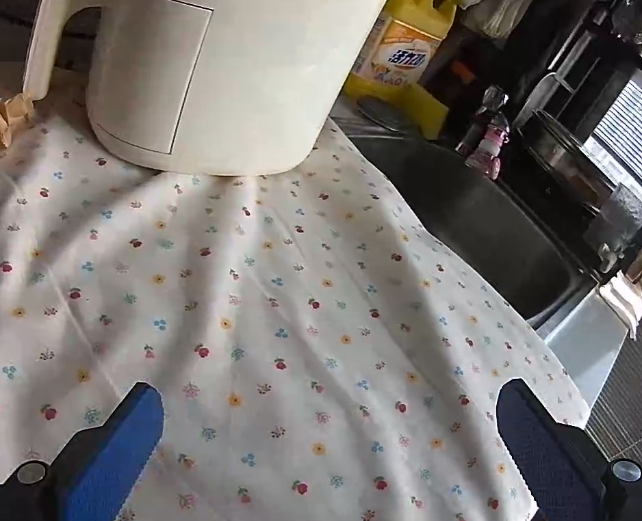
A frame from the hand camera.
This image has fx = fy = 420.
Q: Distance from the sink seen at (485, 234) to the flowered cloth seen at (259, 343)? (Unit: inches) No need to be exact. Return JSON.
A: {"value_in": 20}
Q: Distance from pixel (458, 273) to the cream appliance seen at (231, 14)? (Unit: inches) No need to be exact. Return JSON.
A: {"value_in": 11}
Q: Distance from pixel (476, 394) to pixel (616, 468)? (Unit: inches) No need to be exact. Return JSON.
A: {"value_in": 8}
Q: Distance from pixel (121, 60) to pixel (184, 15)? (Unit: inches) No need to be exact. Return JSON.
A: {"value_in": 2}
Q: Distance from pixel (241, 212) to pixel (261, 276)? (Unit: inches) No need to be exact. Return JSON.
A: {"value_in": 2}
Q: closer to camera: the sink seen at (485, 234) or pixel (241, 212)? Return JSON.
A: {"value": "pixel (241, 212)"}
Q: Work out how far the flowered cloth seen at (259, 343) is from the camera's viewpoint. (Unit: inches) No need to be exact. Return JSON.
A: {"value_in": 9}
